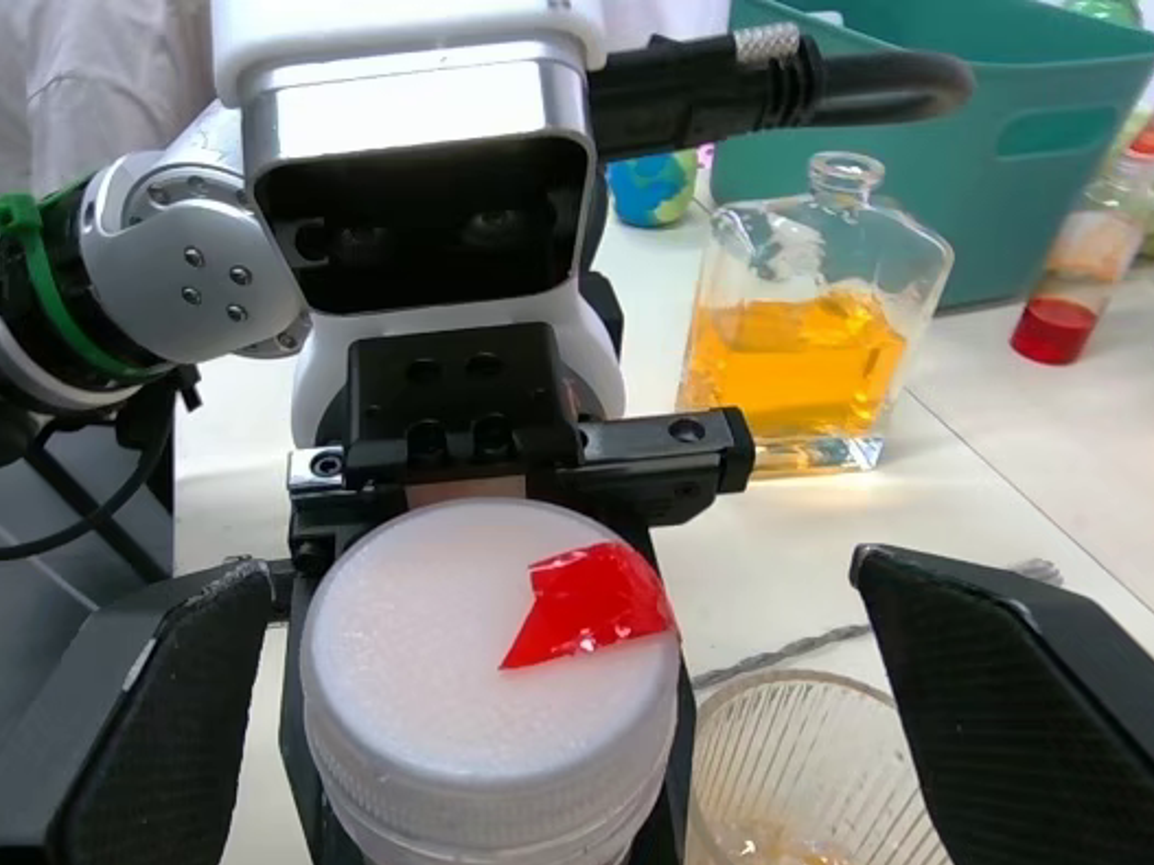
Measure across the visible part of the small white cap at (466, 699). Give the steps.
Real span ≈ 3.7 cm
Endpoints: (305, 699), (675, 699)
Span in the image = 675 - 305 = 370 px
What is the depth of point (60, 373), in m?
0.26
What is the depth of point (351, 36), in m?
0.09
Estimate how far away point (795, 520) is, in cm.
39.6
